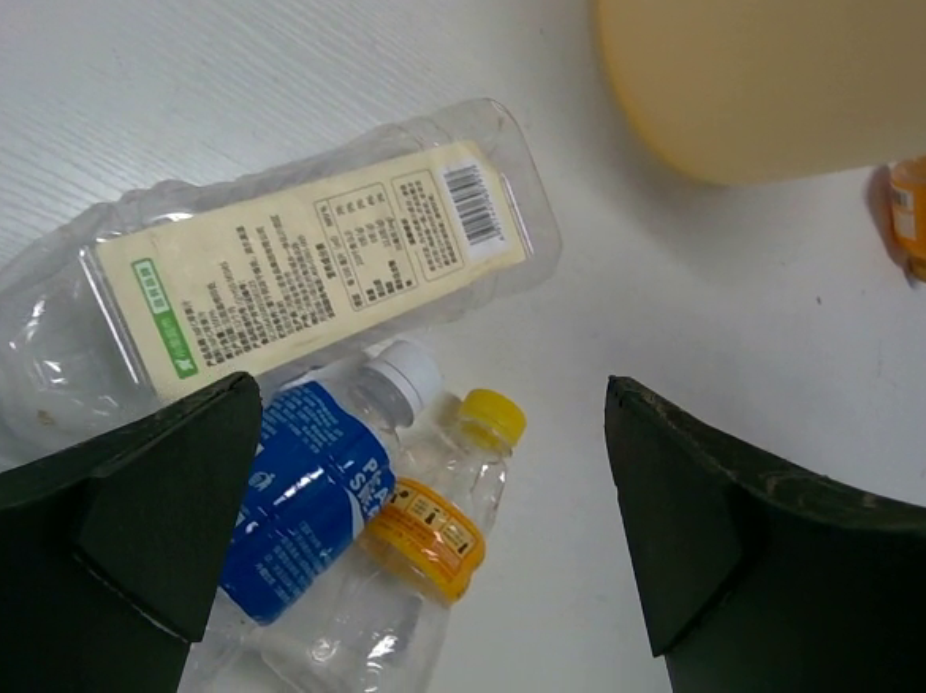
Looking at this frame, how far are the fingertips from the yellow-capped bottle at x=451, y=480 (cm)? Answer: 17.5
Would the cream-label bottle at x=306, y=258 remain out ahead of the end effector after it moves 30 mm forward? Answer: Yep.
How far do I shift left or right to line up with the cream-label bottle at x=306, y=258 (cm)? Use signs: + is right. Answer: -4.1
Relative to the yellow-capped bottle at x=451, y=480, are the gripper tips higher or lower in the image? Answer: Higher.
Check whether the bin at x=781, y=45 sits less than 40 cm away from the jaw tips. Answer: Yep.
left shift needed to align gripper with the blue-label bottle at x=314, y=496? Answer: Yep.
